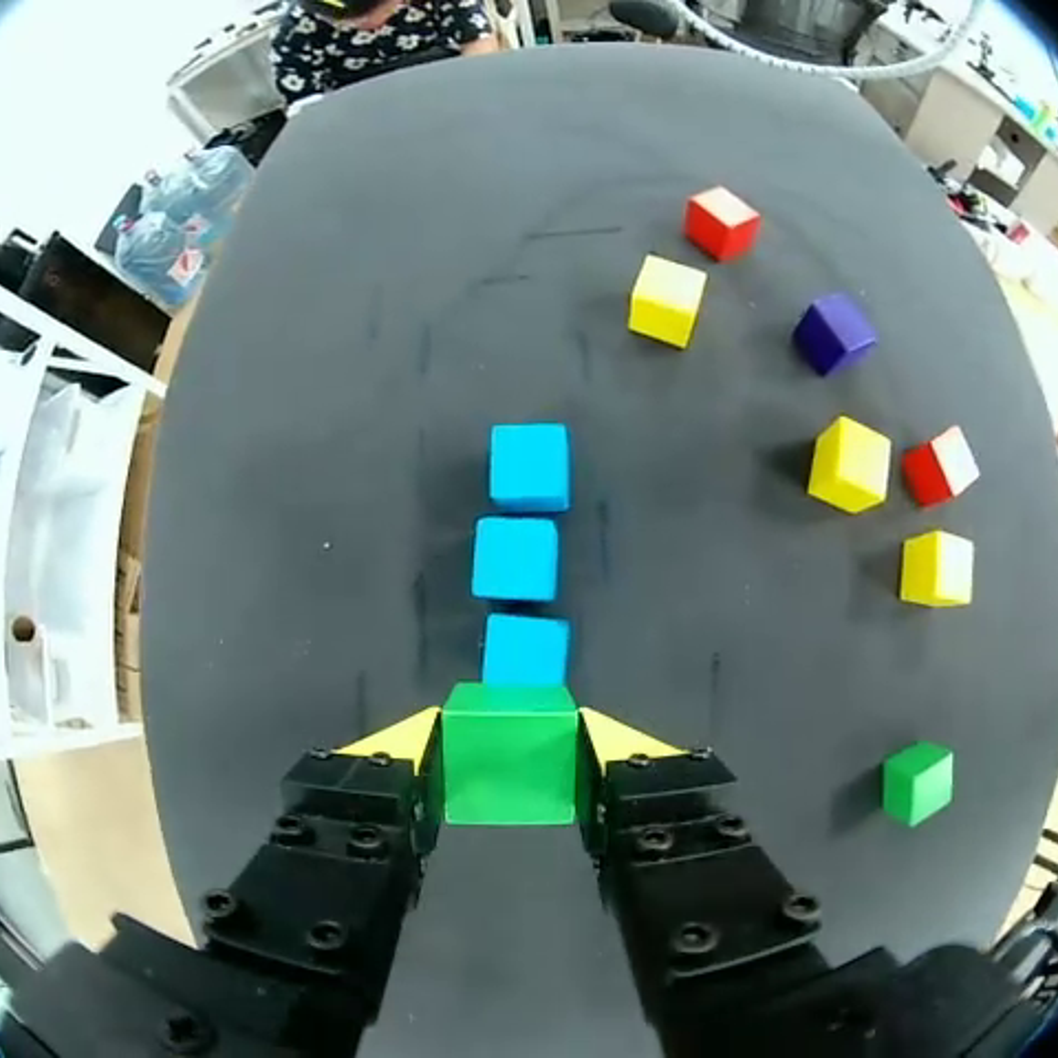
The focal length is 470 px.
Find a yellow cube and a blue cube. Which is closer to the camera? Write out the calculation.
Yellow cube: pixel (847, 468), depth ≈ 15.7 cm
Blue cube: pixel (527, 474), depth ≈ 18.0 cm
Depths: 15.7 < 18.0
Closer: yellow cube
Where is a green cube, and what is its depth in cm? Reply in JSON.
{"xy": [510, 737], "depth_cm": 9.8}
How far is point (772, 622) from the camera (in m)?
0.181
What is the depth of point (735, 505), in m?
0.192
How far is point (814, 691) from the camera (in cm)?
17.2
